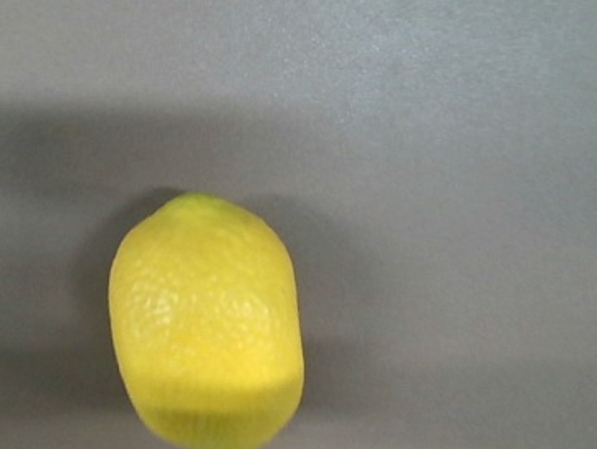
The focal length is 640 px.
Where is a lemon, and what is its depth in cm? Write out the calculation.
Location: (202, 284)
Endpoints: (113, 333), (297, 315)
Size in the image = √((297 - 113)² + (333 - 315)²) = 185 px
Actual size ≈ 5.5 cm
Depth = focal length · actual size / size in the image = 640 · 5.5 / 185 = 19.0 cm
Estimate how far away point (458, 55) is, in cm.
20.6
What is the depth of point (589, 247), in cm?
21.8
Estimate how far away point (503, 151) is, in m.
0.212
